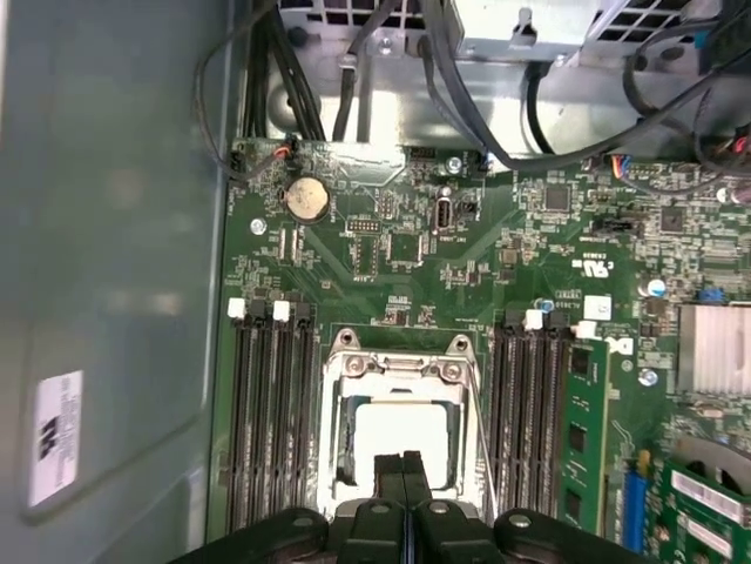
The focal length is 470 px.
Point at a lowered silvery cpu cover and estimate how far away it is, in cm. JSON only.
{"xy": [400, 364], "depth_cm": 22.0}
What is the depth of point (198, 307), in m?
0.21
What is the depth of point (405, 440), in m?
0.22
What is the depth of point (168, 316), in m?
0.18
